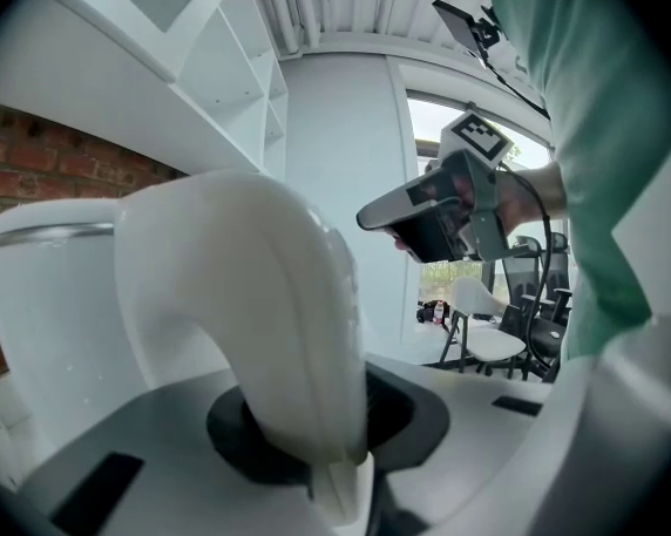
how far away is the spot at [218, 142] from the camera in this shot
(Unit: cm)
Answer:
31.8
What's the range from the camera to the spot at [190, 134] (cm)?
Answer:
25.8
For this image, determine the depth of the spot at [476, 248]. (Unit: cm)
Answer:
15.1
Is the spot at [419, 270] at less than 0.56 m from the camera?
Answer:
nope
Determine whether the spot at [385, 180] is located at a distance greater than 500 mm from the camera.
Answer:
yep
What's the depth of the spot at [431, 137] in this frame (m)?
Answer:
1.365
